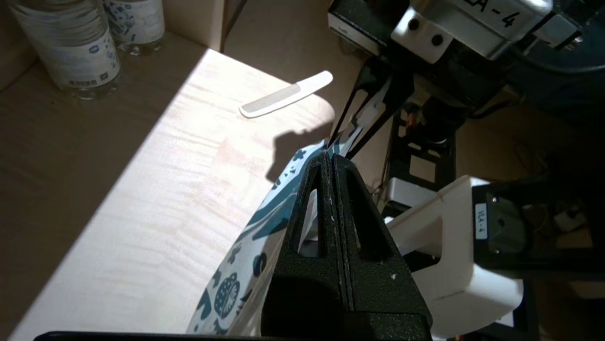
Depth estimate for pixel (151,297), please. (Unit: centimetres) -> 28.4 centimetres
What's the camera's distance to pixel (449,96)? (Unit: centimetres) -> 19.6 centimetres
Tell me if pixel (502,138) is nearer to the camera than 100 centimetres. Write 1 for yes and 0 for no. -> 0
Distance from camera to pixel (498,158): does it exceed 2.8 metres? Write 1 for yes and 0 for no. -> 0
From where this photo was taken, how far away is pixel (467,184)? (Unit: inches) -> 13.9 inches
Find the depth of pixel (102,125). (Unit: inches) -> 13.4 inches
